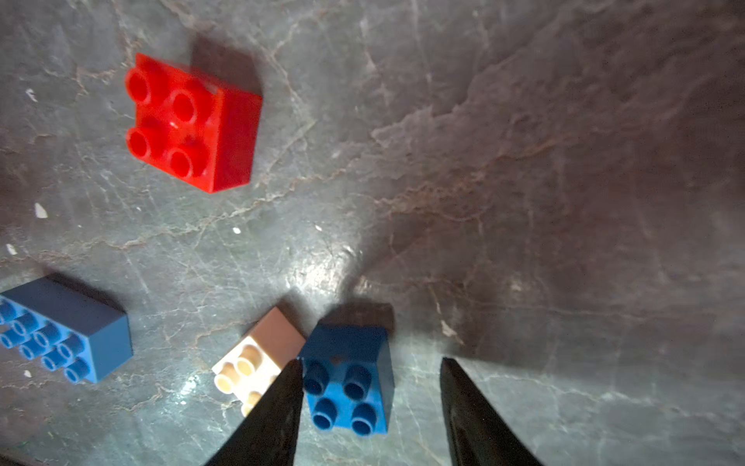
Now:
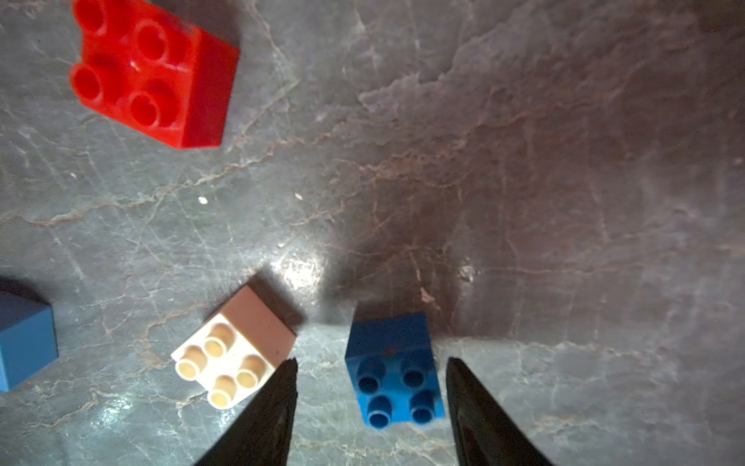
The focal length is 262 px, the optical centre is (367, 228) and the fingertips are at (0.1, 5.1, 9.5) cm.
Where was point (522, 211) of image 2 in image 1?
[553, 246]
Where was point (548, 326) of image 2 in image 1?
[591, 373]
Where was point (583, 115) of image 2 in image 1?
[627, 141]
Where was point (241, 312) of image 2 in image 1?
[269, 334]
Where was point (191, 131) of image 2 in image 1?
[220, 174]
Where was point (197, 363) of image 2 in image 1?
[231, 378]
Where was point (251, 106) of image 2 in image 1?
[274, 146]
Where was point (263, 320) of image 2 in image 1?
[289, 341]
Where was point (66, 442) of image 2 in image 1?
[140, 425]
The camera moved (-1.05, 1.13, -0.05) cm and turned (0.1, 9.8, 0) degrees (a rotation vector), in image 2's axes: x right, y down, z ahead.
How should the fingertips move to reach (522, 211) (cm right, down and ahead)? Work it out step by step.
In image 1: (553, 246)
Lens distortion: small
Without the rotation = (553, 246) rotated by (-0.1, -9.8, 0) degrees = (492, 245)
Shift in y = 245 - 211 = 34 px
Pixels from centre = 245 - 228 = 17 px
Depth = (focal length * move down - pixels from centre * move ahead) / shift = (262 * 1.13 - 17 * (-0.05)) / 34 = (296.06 - (-0.85)) / 34 = 296.91 / 34 = 8.7 cm
Right of the camera = (x - centre x) * depth / focal length = (522 - 367) * 8.7 / 262 = 5.1 cm
Down from the camera = (y - centre y) * depth / focal length = (211 - 228) * 8.7 / 262 = -0.6 cm
From the fingertips = (right, down, depth) - fingertips = (5.1, -0.6, 8.7) - (0.1, 5.1, 9.5) = (5.0, -5.7, -0.8) cm
Would the fingertips close on that exact spot? no
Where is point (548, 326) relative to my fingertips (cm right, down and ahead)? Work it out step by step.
In image 1: (591, 373)
Lens distortion: small
Without the rotation = (591, 373) rotated by (-0.1, -9.8, 0) degrees = (523, 357)
Shift in y = 357 - 326 = 31 px
Pixels from centre = 357 - 228 = 129 px
Depth = (focal length * move down - pixels from centre * move ahead) / shift = (262 * 1.13 - 129 * (-0.05)) / 31 = (296.06 - (-6.45)) / 31 = 302.51 / 31 = 9.8 cm
Right of the camera: about 6.7 cm
Down from the camera: about 3.4 cm
From the fingertips = (right, down, depth) - fingertips = (6.7, 3.4, 9.8) - (0.1, 5.1, 9.5) = (6.6, -1.7, 0.3) cm
Would the fingertips close on that exact spot? no
